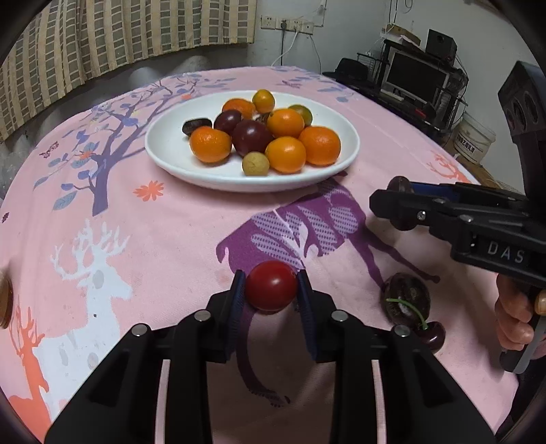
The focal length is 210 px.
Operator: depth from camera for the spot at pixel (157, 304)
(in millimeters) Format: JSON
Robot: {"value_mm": 120}
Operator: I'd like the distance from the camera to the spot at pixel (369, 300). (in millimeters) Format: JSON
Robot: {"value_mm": 133}
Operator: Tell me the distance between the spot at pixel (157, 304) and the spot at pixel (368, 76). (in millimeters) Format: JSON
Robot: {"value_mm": 1416}
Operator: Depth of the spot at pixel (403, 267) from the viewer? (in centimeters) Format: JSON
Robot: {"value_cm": 15.0}
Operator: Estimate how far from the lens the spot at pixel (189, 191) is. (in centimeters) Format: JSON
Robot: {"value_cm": 18.4}
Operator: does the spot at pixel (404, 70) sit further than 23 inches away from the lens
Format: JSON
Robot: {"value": true}
